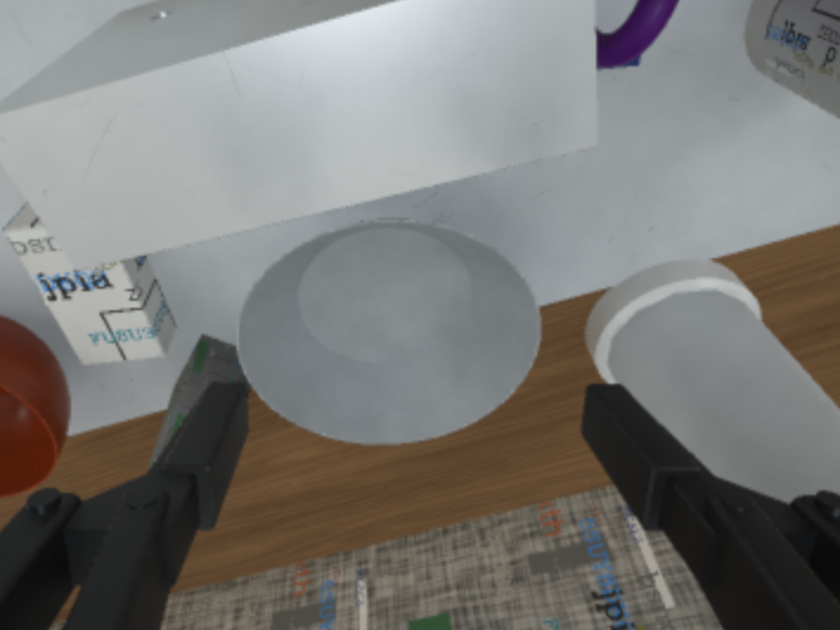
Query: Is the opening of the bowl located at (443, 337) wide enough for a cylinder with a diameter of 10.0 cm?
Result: Yes
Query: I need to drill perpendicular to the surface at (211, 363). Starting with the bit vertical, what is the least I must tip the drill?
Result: 90 degrees
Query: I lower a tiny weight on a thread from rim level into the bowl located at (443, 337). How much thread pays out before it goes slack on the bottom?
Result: 3.8 cm
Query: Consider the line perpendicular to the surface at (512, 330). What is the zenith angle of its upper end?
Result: 55 degrees
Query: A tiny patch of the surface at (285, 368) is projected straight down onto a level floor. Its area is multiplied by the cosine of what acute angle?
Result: 55 degrees
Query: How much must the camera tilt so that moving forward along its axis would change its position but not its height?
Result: 49 degrees
